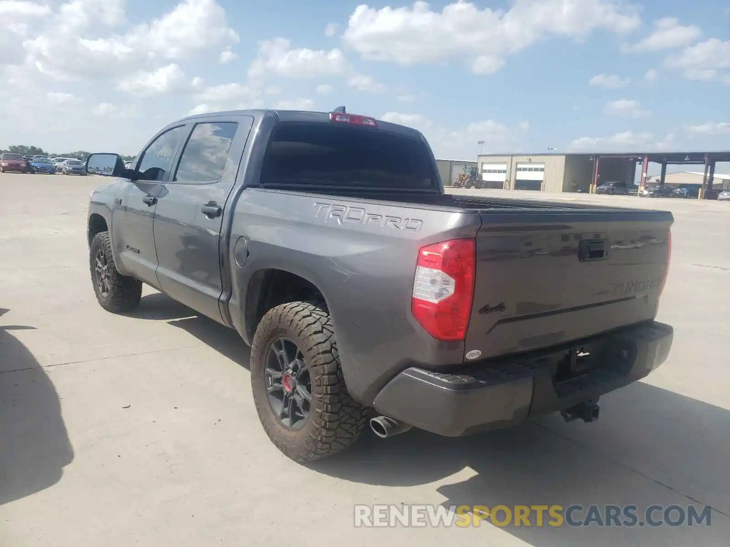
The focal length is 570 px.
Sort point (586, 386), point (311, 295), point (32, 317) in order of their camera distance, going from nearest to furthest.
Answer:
point (586, 386), point (311, 295), point (32, 317)

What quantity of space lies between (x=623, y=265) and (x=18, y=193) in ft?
84.4

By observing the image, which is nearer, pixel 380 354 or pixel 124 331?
pixel 380 354

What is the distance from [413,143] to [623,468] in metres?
2.78

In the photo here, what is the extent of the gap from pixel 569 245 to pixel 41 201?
21450 mm

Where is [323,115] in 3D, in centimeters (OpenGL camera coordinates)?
(-30, 113, -407)

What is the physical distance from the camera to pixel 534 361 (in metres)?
2.60

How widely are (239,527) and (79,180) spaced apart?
41.6 m

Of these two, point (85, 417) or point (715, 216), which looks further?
point (715, 216)

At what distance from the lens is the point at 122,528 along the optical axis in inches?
99.8

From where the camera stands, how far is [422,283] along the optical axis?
236 cm

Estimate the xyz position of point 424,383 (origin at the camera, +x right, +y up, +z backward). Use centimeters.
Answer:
(25, -46, -239)

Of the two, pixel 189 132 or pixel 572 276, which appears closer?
pixel 572 276

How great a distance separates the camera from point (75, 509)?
8.68 ft

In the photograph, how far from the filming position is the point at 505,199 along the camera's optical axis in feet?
14.8

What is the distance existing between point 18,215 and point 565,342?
16.1 m

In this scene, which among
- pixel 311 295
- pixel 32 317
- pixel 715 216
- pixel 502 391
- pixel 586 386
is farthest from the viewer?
pixel 715 216

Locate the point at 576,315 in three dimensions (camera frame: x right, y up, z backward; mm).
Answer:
(1037, -207, -2797)

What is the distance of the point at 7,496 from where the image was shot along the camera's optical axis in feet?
8.90

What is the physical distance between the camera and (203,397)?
391 cm

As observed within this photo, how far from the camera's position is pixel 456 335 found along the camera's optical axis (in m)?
2.35

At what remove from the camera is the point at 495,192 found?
51.8 metres

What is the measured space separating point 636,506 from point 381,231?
1.90 meters
